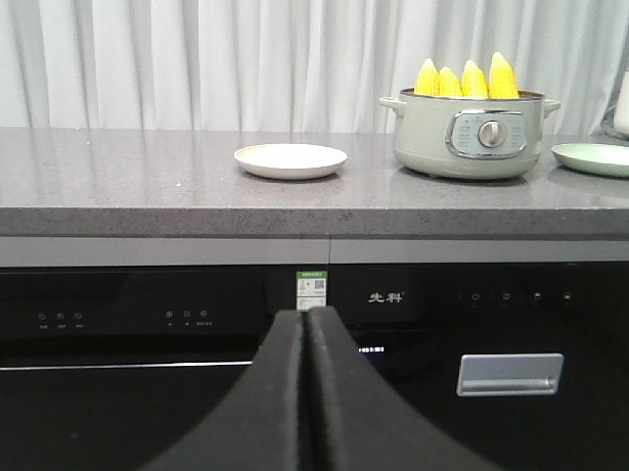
Prompt: Depth comparison between point 106,112 and point 401,361: which is farther?
Response: Point 106,112.

Prompt: How far into the scene is point 571,316, counting from the camera? Round it. Spell it out.
Response: Seventy-eight centimetres.

Prompt: Please tell me the depth of point 504,257 as seen from the camera. Round it. Spell it out.
Response: Seventy-four centimetres.

Prompt: Find the depth of the black oven door at 110,402. Round it. Spell it out.
Response: Seventy-nine centimetres.

Prompt: In terms of distance from the camera, does point 556,30 exceed point 495,134?
Response: Yep.

Prompt: How far does point 332,405 lie from the point of view of this shot? Round it. Spell it out.
Response: Eight centimetres.

